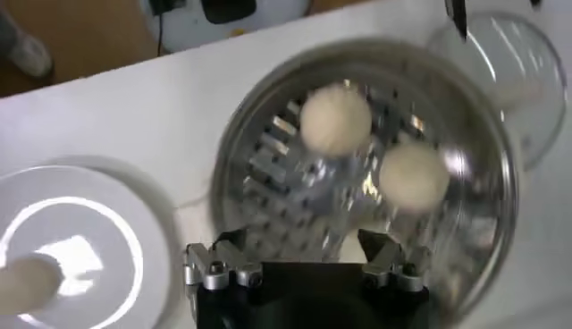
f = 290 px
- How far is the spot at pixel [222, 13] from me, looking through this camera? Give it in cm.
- I'd estimate 91.6 centimeters.
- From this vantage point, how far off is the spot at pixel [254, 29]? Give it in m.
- Roughly 0.939 meters from the viewpoint.
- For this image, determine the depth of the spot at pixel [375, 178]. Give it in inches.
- Around 13.4 inches.
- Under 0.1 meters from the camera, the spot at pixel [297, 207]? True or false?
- false
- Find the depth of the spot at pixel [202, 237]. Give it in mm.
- Close to 271 millimeters.
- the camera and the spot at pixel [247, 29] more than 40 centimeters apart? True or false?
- true
